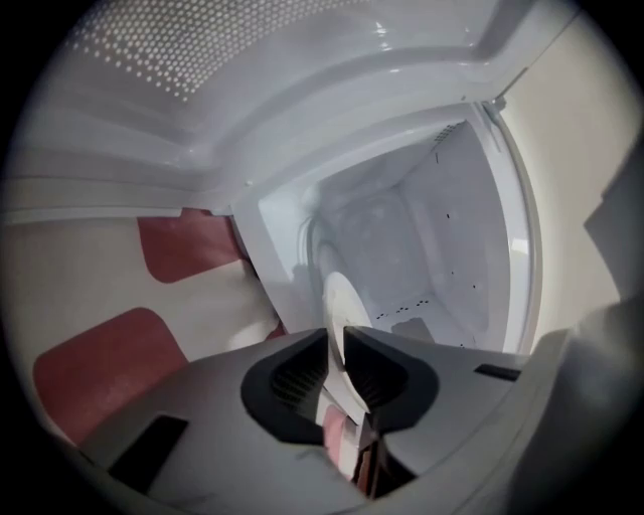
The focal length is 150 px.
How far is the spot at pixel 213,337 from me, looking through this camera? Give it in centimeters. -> 8.0cm from the camera.
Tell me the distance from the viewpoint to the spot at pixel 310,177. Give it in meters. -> Approximately 0.106m.
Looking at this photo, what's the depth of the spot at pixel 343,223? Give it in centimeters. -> I'd estimate 34.6cm.
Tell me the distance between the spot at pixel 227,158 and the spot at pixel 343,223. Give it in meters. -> Roughly 0.298m.
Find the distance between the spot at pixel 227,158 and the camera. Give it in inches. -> The depth is 2.4in.
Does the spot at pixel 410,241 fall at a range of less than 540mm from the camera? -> Yes
